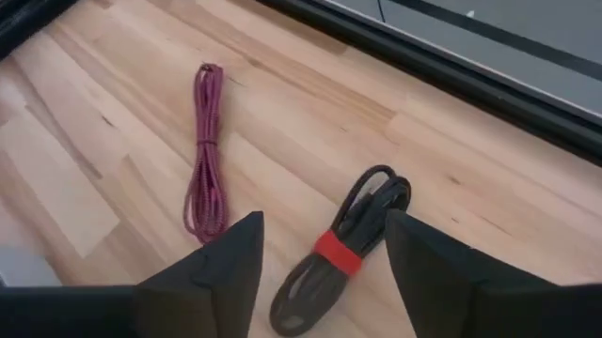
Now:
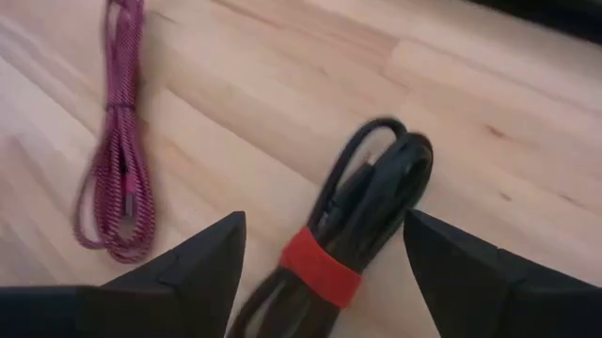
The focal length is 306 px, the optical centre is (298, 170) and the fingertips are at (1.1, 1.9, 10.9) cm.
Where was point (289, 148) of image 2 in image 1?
[319, 180]
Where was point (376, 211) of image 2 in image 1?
[373, 223]
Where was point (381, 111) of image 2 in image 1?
[381, 160]
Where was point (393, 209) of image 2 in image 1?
[383, 222]
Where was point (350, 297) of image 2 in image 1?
[356, 272]
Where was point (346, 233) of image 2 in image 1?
[354, 235]
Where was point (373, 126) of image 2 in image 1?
[376, 171]
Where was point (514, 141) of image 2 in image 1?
[464, 187]
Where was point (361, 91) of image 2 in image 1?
[368, 145]
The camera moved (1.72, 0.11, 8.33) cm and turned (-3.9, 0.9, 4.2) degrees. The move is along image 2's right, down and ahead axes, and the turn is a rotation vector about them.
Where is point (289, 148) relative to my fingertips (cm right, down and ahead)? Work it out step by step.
In image 1: (319, 180)
Lens distortion: small
Corrected for the turn = (319, 180) rotated by (3.9, -0.9, -4.2) degrees = (314, 158)
Disparity in x = 314 - 289 = 25 px
Pixels from centre = 314 - 298 = 16 px
Depth = (focal length · move right - pixels from centre · move ahead) / disparity = (306 · 1.72 - 16 · 8.33) / 25 = (526.32 - 133.28) / 25 = 393.04 / 25 = 15.7 cm
Right of the camera = (x - centre x) · depth / focal length = (289 - 298) · 15.7 / 306 = -0.5 cm
Down from the camera = (y - centre y) · depth / focal length = (148 - 170) · 15.7 / 306 = -1.1 cm
Offset = (right, down, depth) - fingertips = (-0.5, -1.1, 15.7) - (1.1, 1.9, 10.9) = (-1.6, -3.0, 4.8) cm
Between the fingers? no
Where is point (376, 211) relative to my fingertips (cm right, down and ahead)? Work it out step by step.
In image 1: (373, 223)
Lens distortion: small
Corrected for the turn = (373, 223) rotated by (3.9, -0.9, -4.2) degrees = (370, 196)
Disparity in y = 196 - 211 = -15 px
Pixels from centre = 196 - 170 = 26 px
Depth = (focal length · move down - pixels from centre · move ahead) / disparity = (306 · 0.11 - 26 · 8.33) / (-15) = (33.66 - 216.58) / (-15) = -182.92 / (-15) = 12.2 cm
Right of the camera = (x - centre x) · depth / focal length = (376 - 298) · 12.2 / 306 = 3.1 cm
Down from the camera = (y - centre y) · depth / focal length = (211 - 170) · 12.2 / 306 = 1.6 cm
Offset = (right, down, depth) - fingertips = (3.1, 1.6, 12.2) - (1.1, 1.9, 10.9) = (2.0, -0.3, 1.3) cm
Between the fingers? maybe
